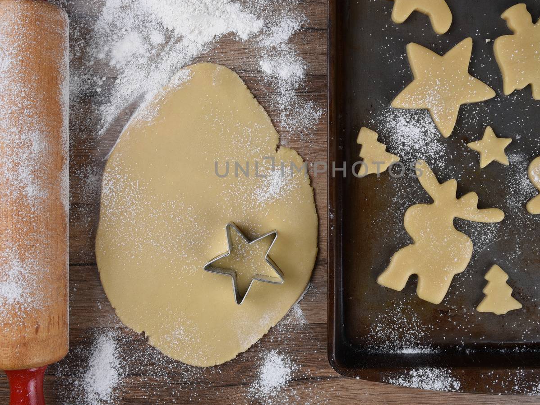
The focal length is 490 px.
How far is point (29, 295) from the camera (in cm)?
31.5
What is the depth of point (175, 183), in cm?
35.1
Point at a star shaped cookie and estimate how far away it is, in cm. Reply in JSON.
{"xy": [441, 84], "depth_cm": 34.2}
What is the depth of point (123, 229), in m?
0.352
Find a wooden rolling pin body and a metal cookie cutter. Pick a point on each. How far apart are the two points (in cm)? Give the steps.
Wooden rolling pin body: pixel (24, 182), depth ≈ 31.3 cm
Metal cookie cutter: pixel (234, 272), depth ≈ 34.2 cm
Difference across the image ≈ 14.5 cm
Depth difference = 34.2 - 31.3 = 2.9 cm
Distance = sqrt(difference across the image^2 + depth difference^2) = sqrt(14.5^2 + 2.9^2) = 14.8 cm
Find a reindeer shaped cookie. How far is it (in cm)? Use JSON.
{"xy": [436, 239], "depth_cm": 34.2}
